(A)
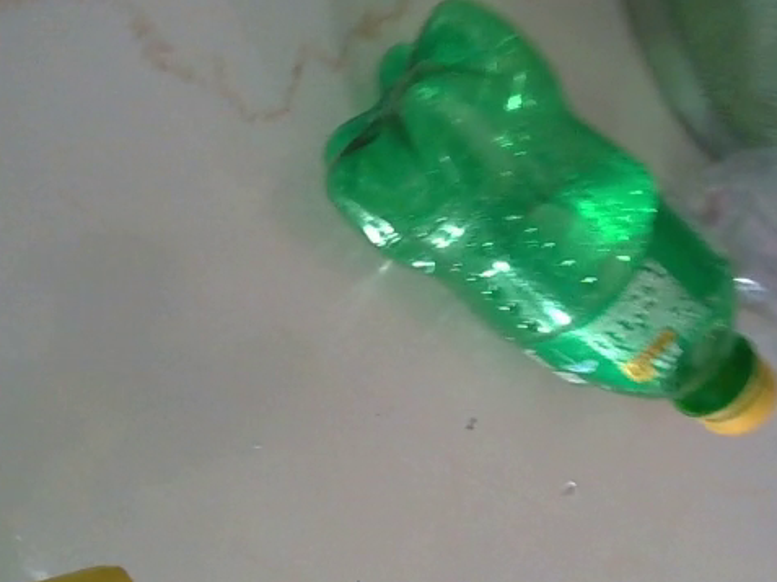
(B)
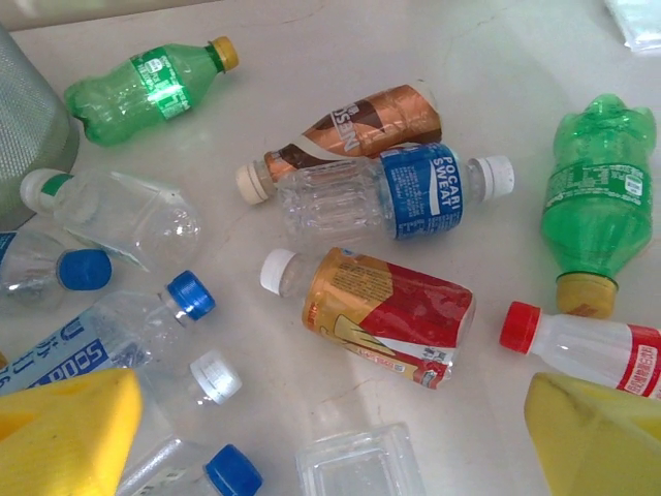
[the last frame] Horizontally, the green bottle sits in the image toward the left.
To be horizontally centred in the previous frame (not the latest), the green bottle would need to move left.
